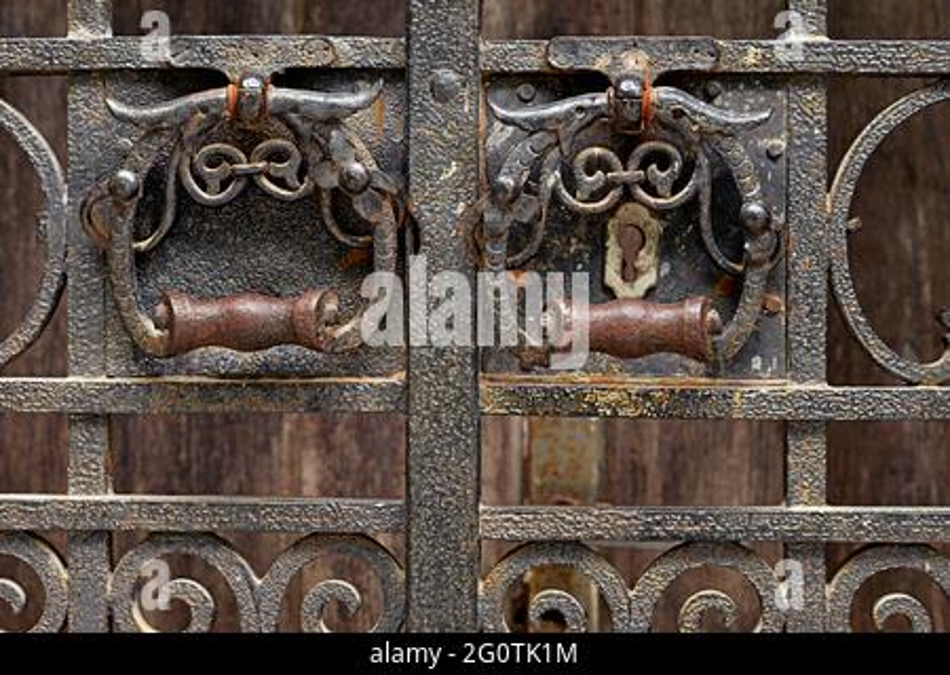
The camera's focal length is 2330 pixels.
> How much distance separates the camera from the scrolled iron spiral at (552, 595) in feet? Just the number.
4.1
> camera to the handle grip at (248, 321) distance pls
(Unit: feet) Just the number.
4.1
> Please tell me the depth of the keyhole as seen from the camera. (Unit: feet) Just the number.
4.7
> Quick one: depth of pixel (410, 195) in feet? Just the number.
4.1
